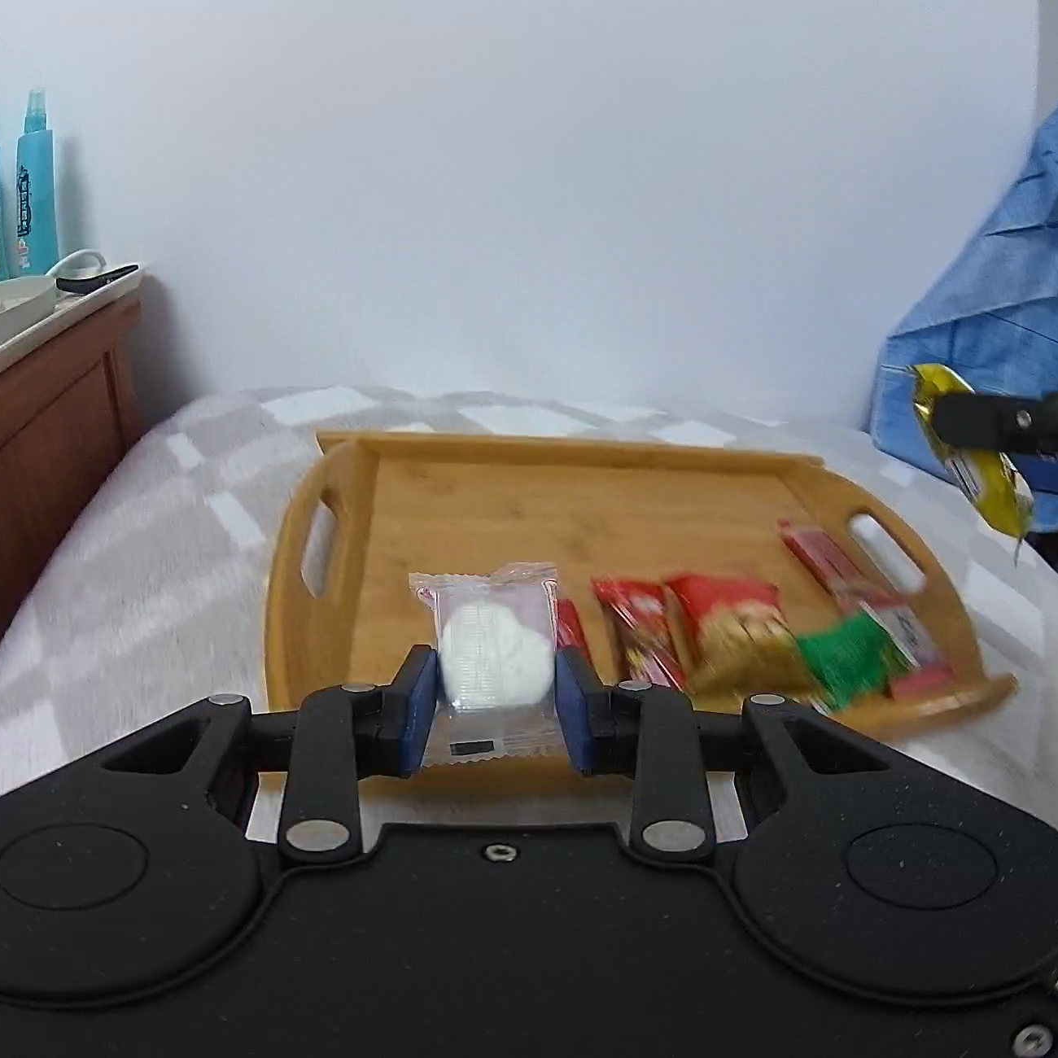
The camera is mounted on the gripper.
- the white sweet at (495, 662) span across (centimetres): 2.8
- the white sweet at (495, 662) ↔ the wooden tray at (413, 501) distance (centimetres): 22.2
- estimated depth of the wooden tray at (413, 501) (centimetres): 35.5
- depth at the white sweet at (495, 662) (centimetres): 14.3
